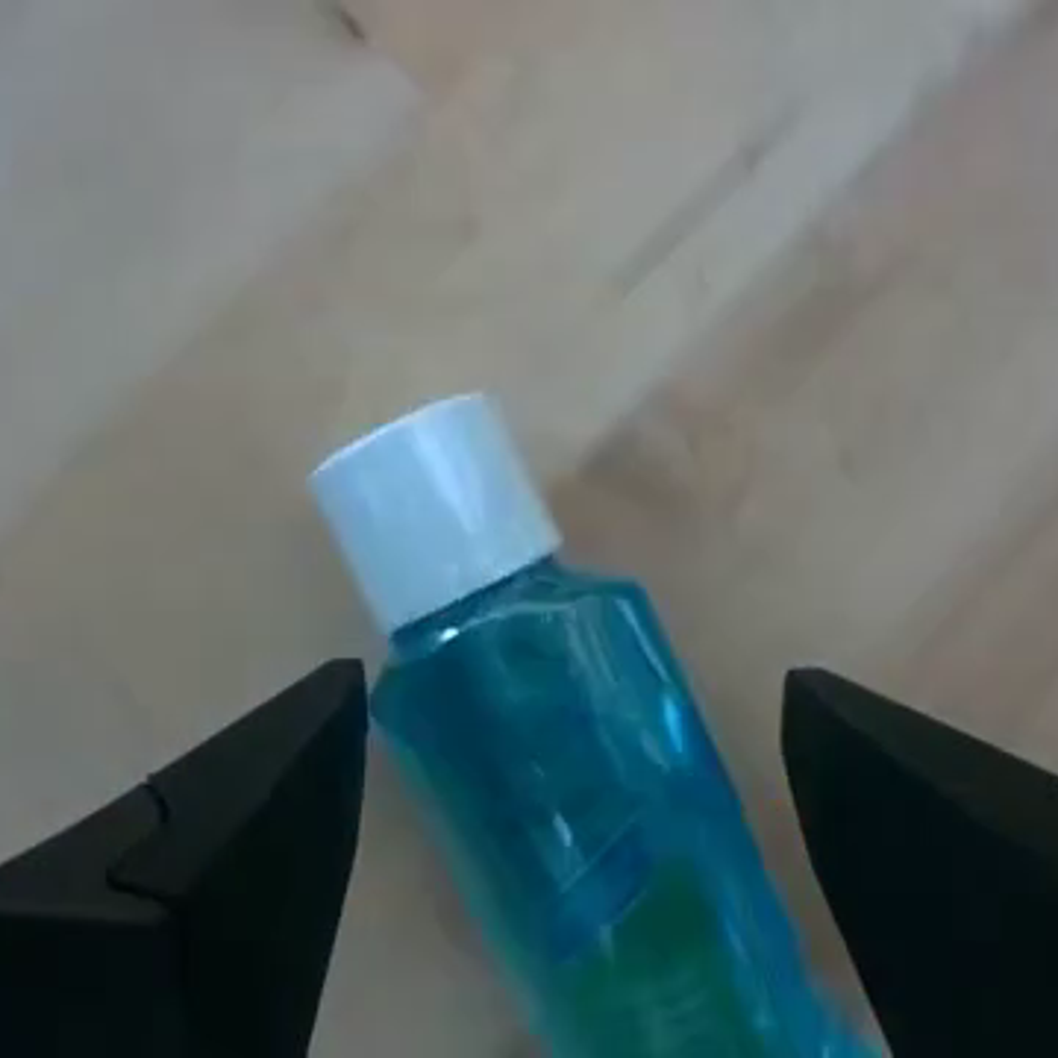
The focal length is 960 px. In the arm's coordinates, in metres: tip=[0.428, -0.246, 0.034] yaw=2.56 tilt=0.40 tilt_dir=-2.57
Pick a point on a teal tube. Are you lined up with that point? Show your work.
Teal tube: at (553, 747)
Where the gripper would land: (578, 704)
Offset right in the image ≈ -0.005 m
Offset up in the image ≈ -0.003 m
Image right, in the arm's axes = (cos(yaw), sin(yaw)) = (cos(2.56), sin(2.56)) = (-0.836, 0.549)
Image up, in the arm's axes = (-sin(yaw), cos(yaw)) = (-0.549, -0.836)
Move = offset right × image right + offset up × image up = -0.005 × (-0.836, 0.549) + (-0.003) × (-0.549, -0.836) = (0.006, 0.000) m
Target = tip + move = (0.428, -0.246) + (0.006, 0.000) = (0.434, -0.246) m
Length of the move = √(0.006² + 0.000²) = 0.006 m
Lined up (within 0.02 m)? 0.006 < 0.02, so yes
